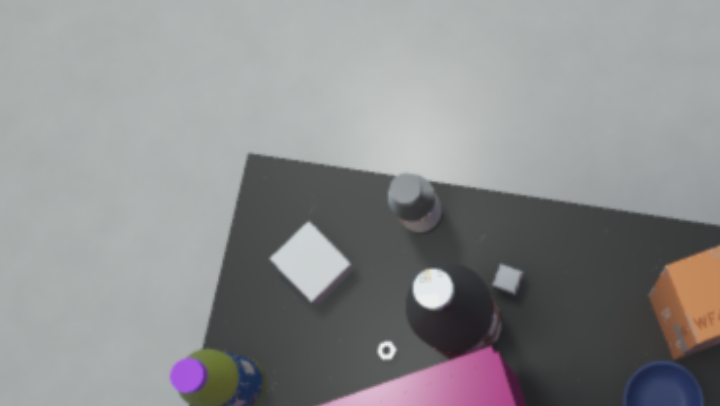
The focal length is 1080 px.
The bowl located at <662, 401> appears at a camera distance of 107.7 centimetres.
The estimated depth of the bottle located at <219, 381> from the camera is 103.5 centimetres.
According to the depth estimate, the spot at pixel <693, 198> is 176.2 centimetres from the camera.
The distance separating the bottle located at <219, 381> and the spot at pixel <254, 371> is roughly 9.4 centimetres.
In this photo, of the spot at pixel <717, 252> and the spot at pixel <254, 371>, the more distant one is the spot at pixel <254, 371>.
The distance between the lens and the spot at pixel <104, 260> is 192.8 centimetres.
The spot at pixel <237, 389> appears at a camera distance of 106.7 centimetres.
